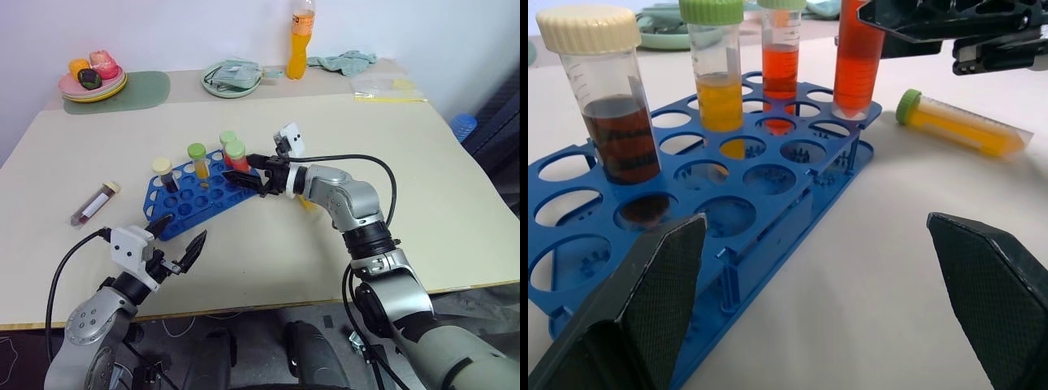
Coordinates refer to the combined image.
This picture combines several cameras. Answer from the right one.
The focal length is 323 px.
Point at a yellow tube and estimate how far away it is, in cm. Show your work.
Position in the image: (964, 125)
Edge pixels: (899, 104), (1022, 150)
Size in pixels = sqrt((1022 - 899)^2 + (150 - 104)^2) = 131 px
Real size: about 11.4 cm
Distance = focal length * real size / size in pixels = 323 * 11.4 / 131 = 28.1 cm
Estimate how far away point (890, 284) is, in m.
0.174
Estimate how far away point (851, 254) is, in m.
0.189
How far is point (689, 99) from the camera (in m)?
0.250
